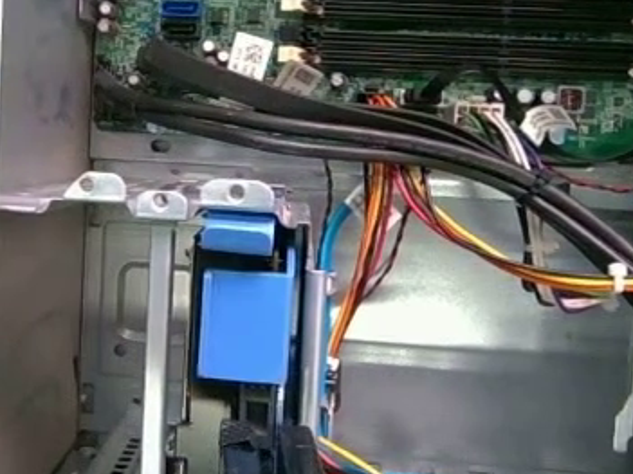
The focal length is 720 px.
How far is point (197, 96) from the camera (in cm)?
25.5
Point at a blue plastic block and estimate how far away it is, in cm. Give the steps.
Pixel: (246, 307)
Edge pixels: (242, 381), (249, 273)
Size in pixels = sqrt((249 - 242)^2 + (381 - 273)^2) = 108 px
Physical size ≈ 2.6 cm
Depth = focal length * physical size / size in pixels = 720 * 2.6 / 108 = 17.3 cm
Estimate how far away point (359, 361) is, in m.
0.323
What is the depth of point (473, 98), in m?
0.283
